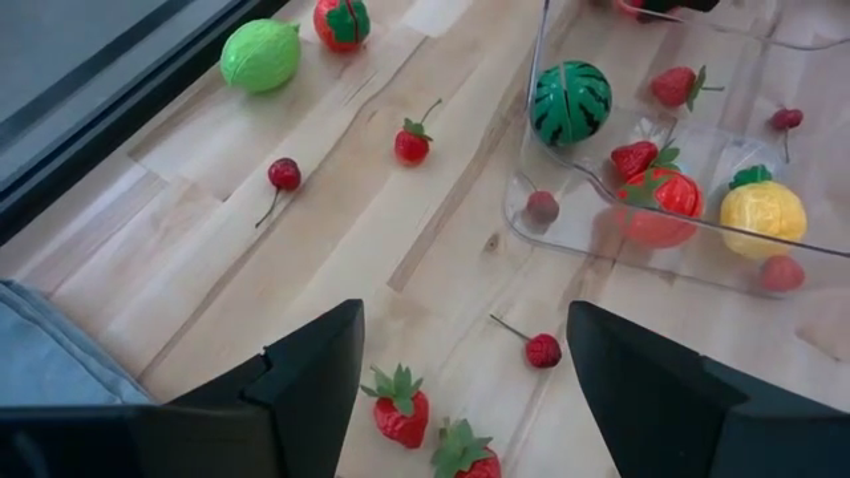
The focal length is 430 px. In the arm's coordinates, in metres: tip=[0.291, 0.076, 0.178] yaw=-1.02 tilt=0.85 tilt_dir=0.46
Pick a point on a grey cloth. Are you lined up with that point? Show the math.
Grey cloth: at (55, 359)
Where the gripper would land, going straight down: (421, 402)
Error right in the picture ≈ -0.209 m
Error up in the picture ≈ 0.023 m
Picture right, in the arm's axes = (cos(yaw), sin(yaw)) = (cos(-1.02), sin(-1.02)) = (0.523, -0.852)
Picture up, in the arm's axes = (-sin(yaw), cos(yaw)) = (0.852, 0.523)
Move = error right × picture right + error up × picture up = -0.209 × (0.523, -0.852) + 0.023 × (0.852, 0.523) = (-0.090, 0.190) m
Target = tip + move = (0.291, 0.076) + (-0.090, 0.190) = (0.201, 0.266) m
Distance to move = √((-0.090)² + 0.190²) = 0.210 m
Lined up (within 0.02 m)? 0.210 ≥ 0.02, so no
